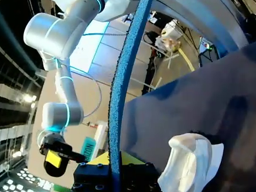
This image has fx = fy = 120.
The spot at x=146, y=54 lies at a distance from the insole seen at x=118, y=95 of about 280.1 centimeters.
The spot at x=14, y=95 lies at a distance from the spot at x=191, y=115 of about 633.2 centimeters.
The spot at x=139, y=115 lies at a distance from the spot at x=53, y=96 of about 185.9 centimeters.
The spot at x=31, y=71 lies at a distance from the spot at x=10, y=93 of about 162.8 centimeters.
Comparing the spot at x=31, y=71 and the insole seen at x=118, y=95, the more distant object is the spot at x=31, y=71.
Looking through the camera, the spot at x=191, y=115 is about 32.1 centimeters away.
